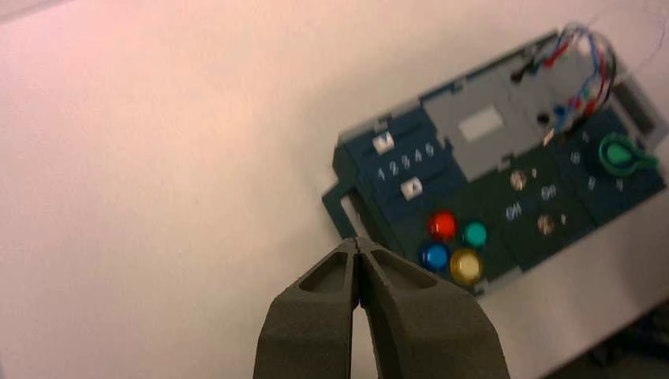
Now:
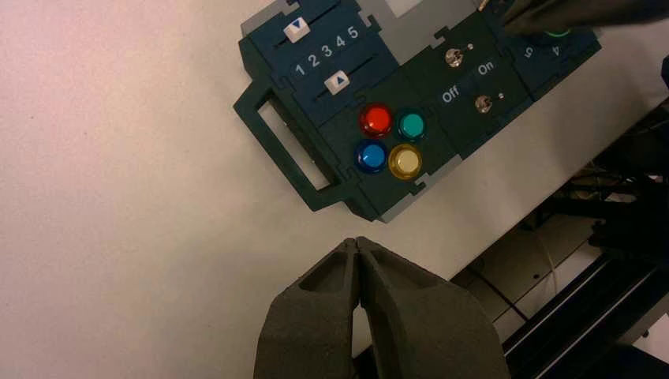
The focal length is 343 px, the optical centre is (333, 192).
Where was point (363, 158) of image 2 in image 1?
[427, 256]
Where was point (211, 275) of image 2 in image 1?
hidden
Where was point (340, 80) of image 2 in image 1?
[415, 186]
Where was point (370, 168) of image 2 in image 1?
[432, 266]
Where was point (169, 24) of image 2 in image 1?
[279, 125]
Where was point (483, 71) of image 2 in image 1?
[546, 193]
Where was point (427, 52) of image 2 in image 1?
[493, 172]
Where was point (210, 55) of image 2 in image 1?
[306, 152]
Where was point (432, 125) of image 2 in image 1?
[494, 236]
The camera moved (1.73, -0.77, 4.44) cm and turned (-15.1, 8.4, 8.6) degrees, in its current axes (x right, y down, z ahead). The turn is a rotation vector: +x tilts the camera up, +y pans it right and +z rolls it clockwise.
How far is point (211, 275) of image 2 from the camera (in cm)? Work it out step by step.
In image 1: hidden, so can't triangulate
Estimated depth ≈ 37.8 cm
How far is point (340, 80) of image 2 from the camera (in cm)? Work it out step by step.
In image 1: (415, 186)
Lens distortion: small
With the camera's turn undone = (415, 186) rotated by (15.1, -8.4, -8.6) degrees = (357, 86)
Disparity in x = 357 - 340 = 17 px
Pixels from centre = 357 - 333 = 24 px
Depth = (focal length * move right - pixels from centre * move ahead) / disparity = (343 * 1.73 - 24 * 4.44) / 17 = (593.39 - 106.56) / 17 = 486.83 / 17 = 28.6 cm
